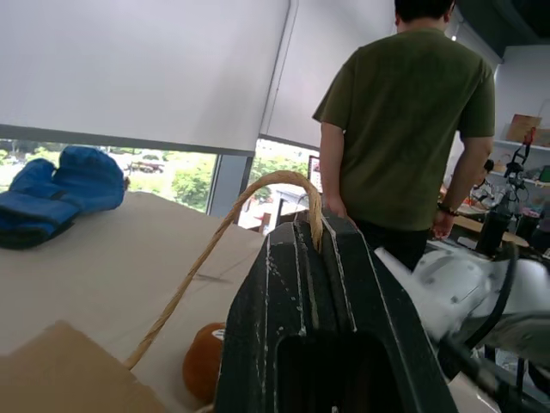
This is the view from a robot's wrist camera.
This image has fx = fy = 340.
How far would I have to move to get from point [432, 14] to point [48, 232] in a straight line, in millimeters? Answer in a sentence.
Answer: As the crow flies, point [432, 14] to point [48, 232] is 1078 mm.
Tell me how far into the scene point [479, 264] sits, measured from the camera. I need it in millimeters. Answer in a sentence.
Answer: In this image, the depth of point [479, 264] is roughly 272 mm.
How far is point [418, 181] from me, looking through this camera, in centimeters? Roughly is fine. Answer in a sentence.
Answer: The range from the camera to point [418, 181] is 102 cm.
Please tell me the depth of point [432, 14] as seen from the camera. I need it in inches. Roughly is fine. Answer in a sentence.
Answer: The distance between the lens and point [432, 14] is 38 in.
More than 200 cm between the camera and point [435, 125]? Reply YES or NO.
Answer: NO
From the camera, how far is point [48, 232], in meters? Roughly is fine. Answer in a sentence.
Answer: Measured from the camera, point [48, 232] is 0.46 m away.
